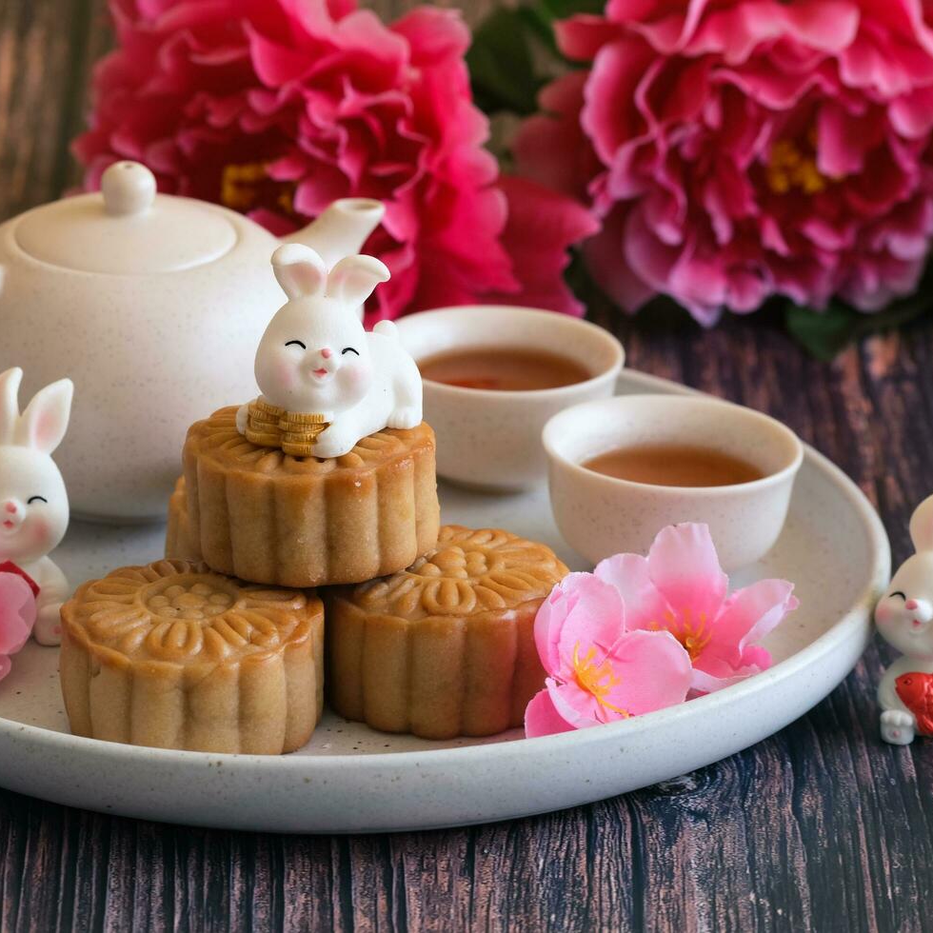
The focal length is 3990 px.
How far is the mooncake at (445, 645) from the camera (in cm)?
81.9
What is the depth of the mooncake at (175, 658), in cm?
80.5
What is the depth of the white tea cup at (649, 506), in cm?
87.6
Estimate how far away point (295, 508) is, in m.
0.815
